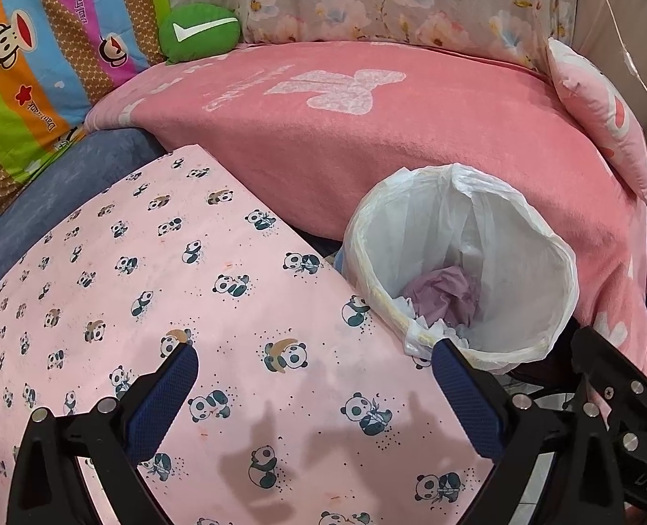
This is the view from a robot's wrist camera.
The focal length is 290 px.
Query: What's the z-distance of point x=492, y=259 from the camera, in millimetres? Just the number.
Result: 353
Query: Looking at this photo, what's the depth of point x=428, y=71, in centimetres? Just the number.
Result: 52.1
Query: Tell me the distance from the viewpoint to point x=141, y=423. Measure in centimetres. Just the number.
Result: 6.1
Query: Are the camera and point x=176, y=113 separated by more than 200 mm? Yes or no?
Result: yes
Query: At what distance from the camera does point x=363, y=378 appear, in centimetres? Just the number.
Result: 20.1
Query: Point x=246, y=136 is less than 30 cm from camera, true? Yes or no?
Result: no
